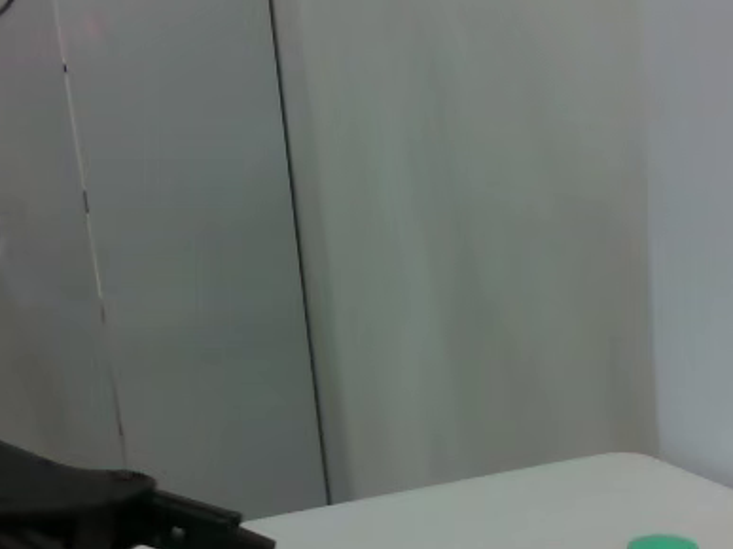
**Compute the norm of the vector from the spot at pixel (567,506) to the spot at pixel (607,78). Answer in m. A rough figure will do. Just the number.**
0.3

**Compute the norm of the vector from the spot at pixel (466,228) to the spot at pixel (207,178). Answer in m. A rough figure will do. Just the number.**
0.5

**Compute the norm of the vector from the spot at pixel (237,158) to the spot at pixel (290,17). Answer in m. A rough figure will do. Just the number.**
0.2

**What's the range from the camera to the spot at pixel (220,209), in m? A rough figure will do. Just the number.**
1.5

